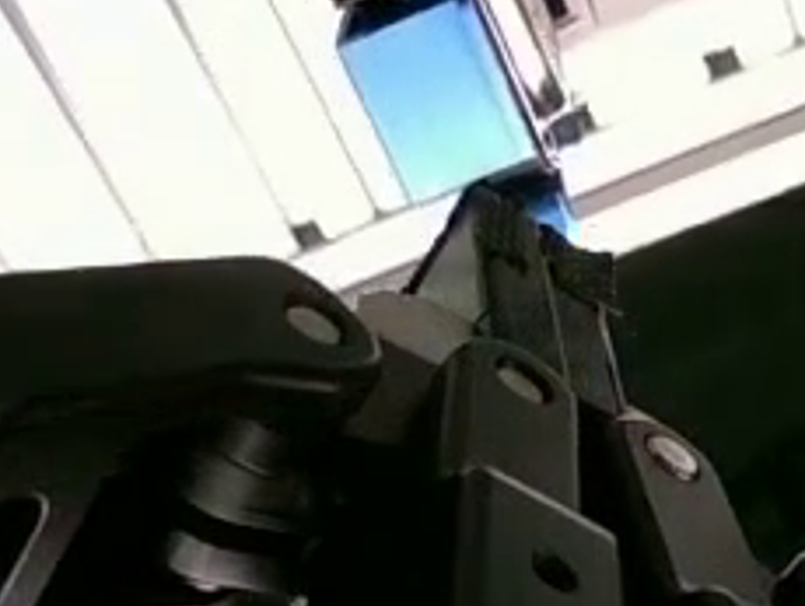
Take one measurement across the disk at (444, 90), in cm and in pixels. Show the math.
Real size ≈ 1.9 cm
Endpoints: (373, 123), (497, 67)
Apparent size = √((497 − 373)² + (123 − 67)²) = 136 px
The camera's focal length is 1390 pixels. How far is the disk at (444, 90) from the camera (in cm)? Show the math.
Distance = focal length × real size ÷ apparent size = 1390 × 1.9 ÷ 136 = 19.4 cm
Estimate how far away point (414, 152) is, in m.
0.20
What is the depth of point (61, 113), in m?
0.37
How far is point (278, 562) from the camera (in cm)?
11.1
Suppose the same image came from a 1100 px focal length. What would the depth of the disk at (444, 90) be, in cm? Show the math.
Distance = focal length × real size ÷ apparent size = 1100 × 1.9 ÷ 136 = 15.4 cm
